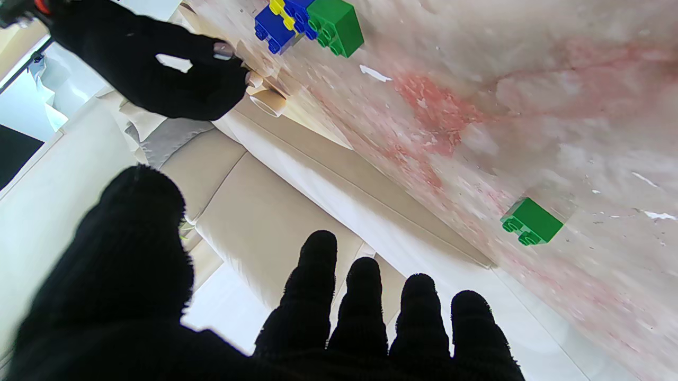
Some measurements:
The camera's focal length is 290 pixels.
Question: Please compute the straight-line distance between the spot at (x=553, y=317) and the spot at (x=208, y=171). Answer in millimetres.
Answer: 732 millimeters

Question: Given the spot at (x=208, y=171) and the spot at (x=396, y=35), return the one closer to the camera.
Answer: the spot at (x=396, y=35)

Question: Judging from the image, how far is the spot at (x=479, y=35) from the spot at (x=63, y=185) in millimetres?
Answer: 1052 millimeters

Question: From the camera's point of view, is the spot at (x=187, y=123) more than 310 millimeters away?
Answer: yes

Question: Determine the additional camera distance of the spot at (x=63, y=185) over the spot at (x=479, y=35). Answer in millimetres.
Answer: 645 millimeters

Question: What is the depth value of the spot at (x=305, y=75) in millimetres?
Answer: 409 millimeters

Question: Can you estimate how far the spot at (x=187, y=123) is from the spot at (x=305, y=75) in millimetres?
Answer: 503 millimeters

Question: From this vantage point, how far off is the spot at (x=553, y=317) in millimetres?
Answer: 439 millimeters

